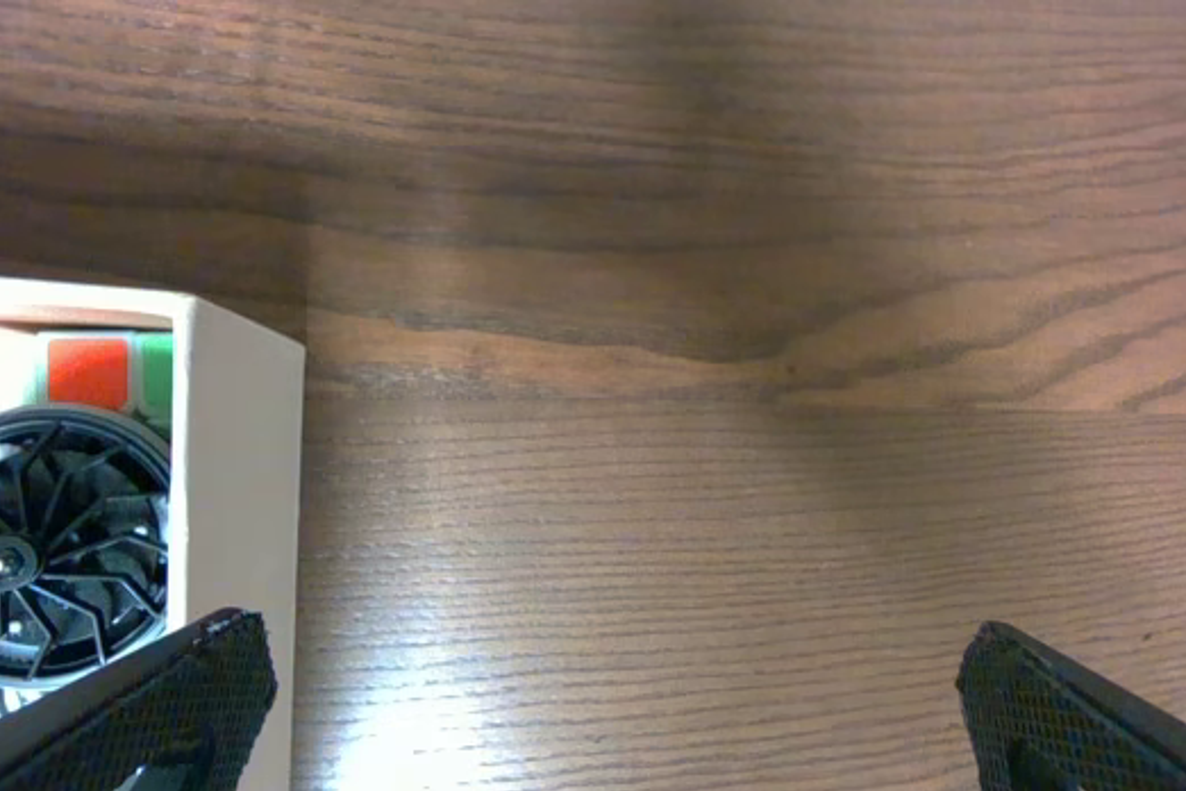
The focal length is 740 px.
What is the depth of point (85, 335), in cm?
15.5
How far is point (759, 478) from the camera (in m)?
0.249
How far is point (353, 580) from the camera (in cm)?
22.0
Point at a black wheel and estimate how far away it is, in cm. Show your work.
Pixel: (30, 510)
Opposite edges: (28, 408), (28, 685)
Apparent span = 685 - 408 = 277 px
Actual span ≈ 5.0 cm
Distance = focal length · actual span / apparent span = 740 · 5.0 / 277 = 13.4 cm
